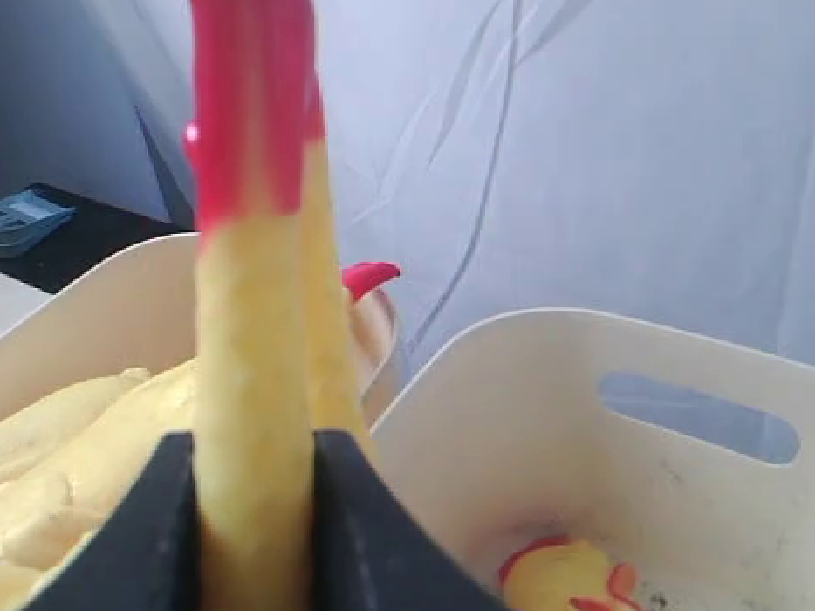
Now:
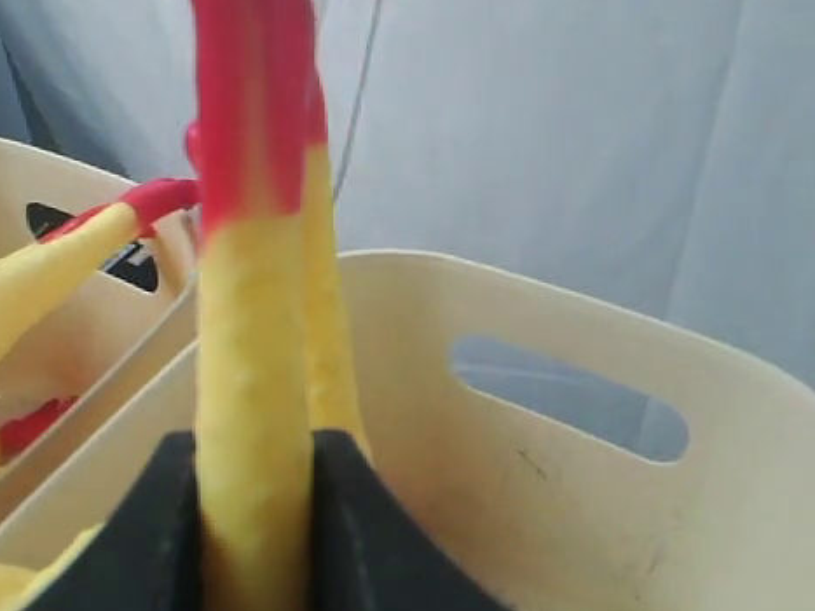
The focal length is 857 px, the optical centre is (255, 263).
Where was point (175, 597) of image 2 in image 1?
on the gripper
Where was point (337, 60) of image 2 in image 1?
[469, 146]
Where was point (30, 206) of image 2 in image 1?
hidden
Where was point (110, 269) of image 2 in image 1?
hidden
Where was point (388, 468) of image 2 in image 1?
[549, 482]
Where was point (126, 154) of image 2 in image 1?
hidden
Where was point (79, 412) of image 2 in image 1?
hidden
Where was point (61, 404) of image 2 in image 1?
hidden
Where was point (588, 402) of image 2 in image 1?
[712, 424]
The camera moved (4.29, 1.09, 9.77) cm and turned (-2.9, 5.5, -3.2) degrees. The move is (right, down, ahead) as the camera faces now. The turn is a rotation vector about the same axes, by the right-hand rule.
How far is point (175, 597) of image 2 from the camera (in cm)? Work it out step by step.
Same point in image 1: it moves with the camera, so can't triangulate
Estimated depth ≈ 7.9 cm
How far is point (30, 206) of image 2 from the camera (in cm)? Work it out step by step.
Same point in image 1: hidden, so can't triangulate
Estimated depth ≈ 37.6 cm
